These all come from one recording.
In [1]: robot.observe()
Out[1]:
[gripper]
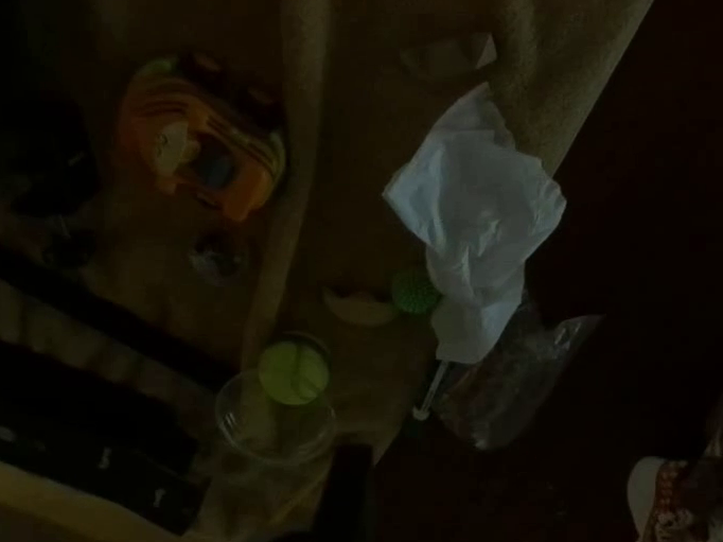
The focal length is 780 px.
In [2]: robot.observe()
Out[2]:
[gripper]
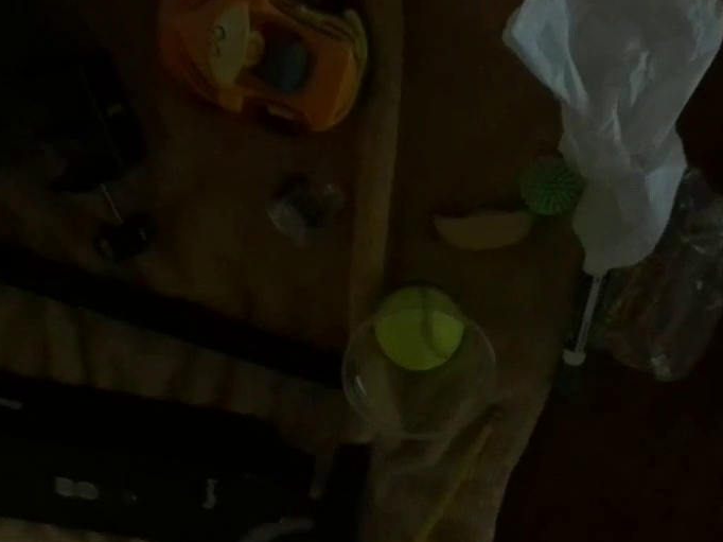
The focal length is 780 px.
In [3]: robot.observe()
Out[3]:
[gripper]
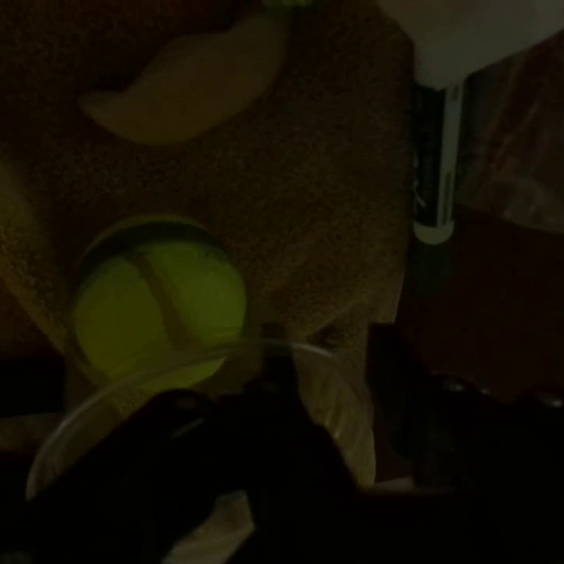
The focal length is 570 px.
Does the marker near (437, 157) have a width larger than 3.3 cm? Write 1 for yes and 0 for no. 0
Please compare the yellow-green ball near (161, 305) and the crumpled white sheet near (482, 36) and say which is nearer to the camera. The crumpled white sheet is closer.
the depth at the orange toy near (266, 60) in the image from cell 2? About 43.9 cm from the camera.
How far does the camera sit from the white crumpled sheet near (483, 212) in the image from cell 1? Looks like 57.0 cm.
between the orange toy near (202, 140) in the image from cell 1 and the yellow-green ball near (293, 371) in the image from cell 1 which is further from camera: The yellow-green ball.
